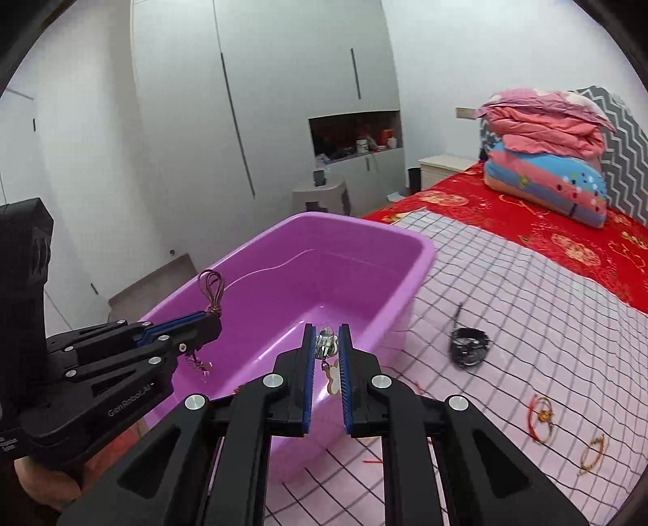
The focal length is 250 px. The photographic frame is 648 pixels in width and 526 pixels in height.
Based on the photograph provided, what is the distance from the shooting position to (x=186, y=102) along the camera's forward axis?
956 millimetres

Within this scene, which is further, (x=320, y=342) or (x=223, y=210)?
(x=223, y=210)

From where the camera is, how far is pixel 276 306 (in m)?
0.420

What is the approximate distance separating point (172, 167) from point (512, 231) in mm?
1590

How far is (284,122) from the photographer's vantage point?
1.356 metres

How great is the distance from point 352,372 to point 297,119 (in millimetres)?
1697

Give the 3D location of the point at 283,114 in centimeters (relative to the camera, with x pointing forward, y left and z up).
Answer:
(132.2, 27.0, 102.2)

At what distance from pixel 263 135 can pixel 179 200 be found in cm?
64.0

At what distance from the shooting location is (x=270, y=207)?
1.577m

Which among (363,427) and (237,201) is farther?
(237,201)

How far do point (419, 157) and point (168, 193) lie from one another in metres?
2.057

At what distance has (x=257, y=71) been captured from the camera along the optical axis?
1.075m

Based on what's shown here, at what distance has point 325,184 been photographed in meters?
1.371

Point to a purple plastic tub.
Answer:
[417, 259]

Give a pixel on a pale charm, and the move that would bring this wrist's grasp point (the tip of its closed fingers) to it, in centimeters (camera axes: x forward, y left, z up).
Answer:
(329, 352), offset (-1.6, 0.0, 0.1)

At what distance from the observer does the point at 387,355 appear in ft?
0.979

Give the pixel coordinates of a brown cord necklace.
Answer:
(213, 289)

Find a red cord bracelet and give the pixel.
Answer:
(541, 417)

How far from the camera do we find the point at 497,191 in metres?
0.890

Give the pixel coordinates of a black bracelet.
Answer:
(468, 346)

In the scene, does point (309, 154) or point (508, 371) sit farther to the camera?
point (309, 154)

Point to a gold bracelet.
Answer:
(593, 453)

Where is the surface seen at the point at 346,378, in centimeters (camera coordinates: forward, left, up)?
(8.2, -0.7, -3.6)
